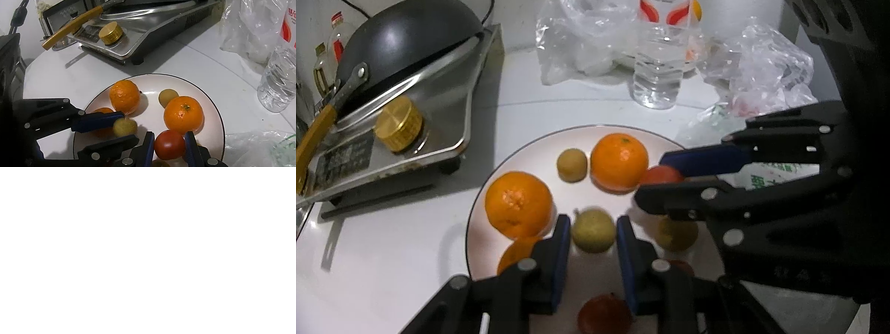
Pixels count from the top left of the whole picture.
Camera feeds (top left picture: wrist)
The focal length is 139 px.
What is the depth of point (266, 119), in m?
0.169
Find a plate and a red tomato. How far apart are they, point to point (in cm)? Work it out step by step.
Plate: pixel (218, 118), depth ≈ 14.3 cm
Red tomato: pixel (168, 144), depth ≈ 10.9 cm
Difference in the image plane ≈ 5.7 cm
Depth difference = 14.3 - 10.9 = 3.4 cm
Distance = √(difference in the image plane² + depth difference²) = √(5.7² + 3.4²) = 6.6 cm
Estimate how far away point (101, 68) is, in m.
0.276
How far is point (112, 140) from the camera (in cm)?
10.8
